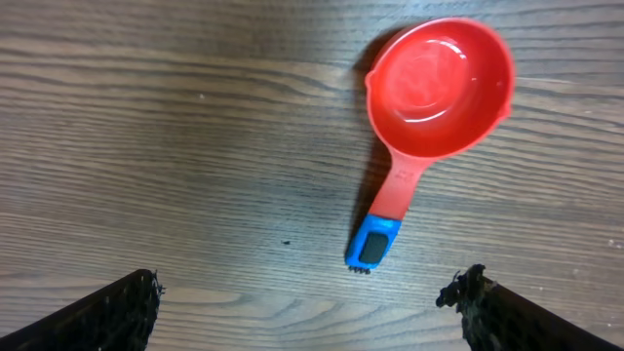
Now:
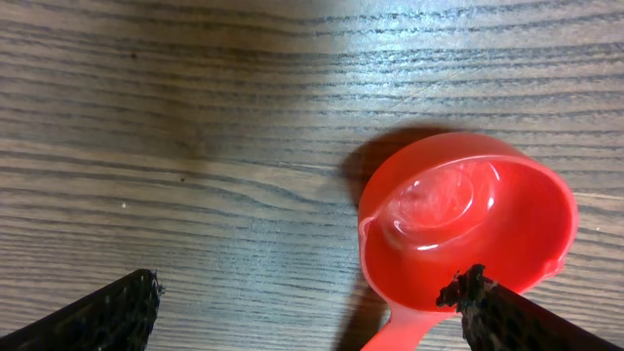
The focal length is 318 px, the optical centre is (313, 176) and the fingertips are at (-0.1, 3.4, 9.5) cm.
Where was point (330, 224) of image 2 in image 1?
[347, 108]
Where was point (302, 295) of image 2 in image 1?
[328, 171]
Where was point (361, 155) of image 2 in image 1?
[368, 51]
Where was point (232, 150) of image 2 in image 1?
[278, 50]
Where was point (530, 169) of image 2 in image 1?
[477, 30]
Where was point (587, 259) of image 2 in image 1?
[548, 137]
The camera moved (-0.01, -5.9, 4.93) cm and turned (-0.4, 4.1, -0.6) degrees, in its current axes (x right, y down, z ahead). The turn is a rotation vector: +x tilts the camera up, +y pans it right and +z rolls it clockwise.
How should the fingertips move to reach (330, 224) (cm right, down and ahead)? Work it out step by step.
In image 1: (347, 108)
Lens distortion: small
Without the rotation = (347, 108) rotated by (0.4, -4.1, 0.6) degrees = (325, 106)
Disparity in y = 106 - 224 = -118 px
Pixels from centre = 106 - 176 = -70 px
Depth = (focal length × move down - pixels from centre × move ahead) / disparity = (318 × (-5.9) - (-70) × 4.93) / (-118) = (-1876.2 - (-345.1)) / (-118) = -1531.1 / (-118) = 13.0 cm
Right of the camera = (x - centre x) × depth / focal length = (330 - 313) × 13.0 / 318 = 0.7 cm
Down from the camera = (y - centre y) × depth / focal length = (224 - 176) × 13.0 / 318 = 2.0 cm
Offset = (right, down, depth) - fingertips = (0.7, 2.0, 13.0) - (-0.1, 3.4, 9.5) = (0.8, -1.4, 3.5) cm
Between the fingers? no
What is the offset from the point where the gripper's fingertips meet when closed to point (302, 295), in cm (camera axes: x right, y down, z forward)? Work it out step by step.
In image 1: (328, 171)
Lens distortion: small
Without the rotation = (328, 171) rotated by (0.4, -4.1, 0.6) degrees = (305, 169)
Disparity in y = 169 - 295 = -126 px
Pixels from centre = 169 - 176 = -7 px
Depth = (focal length × move down - pixels from centre × move ahead) / disparity = (318 × (-5.9) - (-7) × 4.93) / (-126) = (-1876.2 - (-34.51)) / (-126) = -1841.69 / (-126) = 14.6 cm
Right of the camera = (x - centre x) × depth / focal length = (302 - 313) × 14.6 / 318 = -0.5 cm
Down from the camera = (y - centre y) × depth / focal length = (295 - 176) × 14.6 / 318 = 5.5 cm
Offset = (right, down, depth) - fingertips = (-0.5, 5.5, 14.6) - (-0.1, 3.4, 9.5) = (-0.4, 2.1, 5.1) cm
Between the fingers? no
